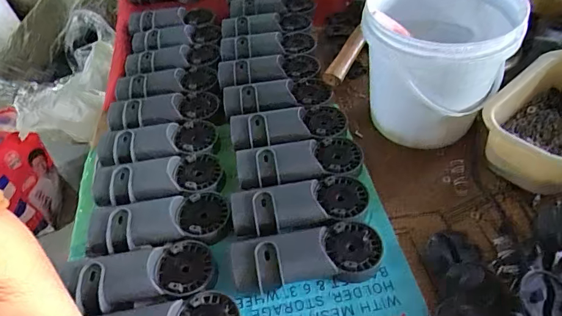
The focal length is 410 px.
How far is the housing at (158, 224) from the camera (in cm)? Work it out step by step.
Edge pixels: (87, 232), (231, 216)
Real span ≈ 17.4 cm
Span in pixels = √((231 - 87)² + (232 - 216)²) = 145 px
Depth = focal length · real span / span in pixels = 410 · 17.4 / 145 = 49.2 cm
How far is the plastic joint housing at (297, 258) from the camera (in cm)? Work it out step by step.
Edge pixels: (230, 267), (383, 247)
Real span ≈ 16.8 cm
Span in pixels = √((383 - 230)² + (267 - 247)²) = 154 px
Depth = focal length · real span / span in pixels = 410 · 16.8 / 154 = 44.7 cm
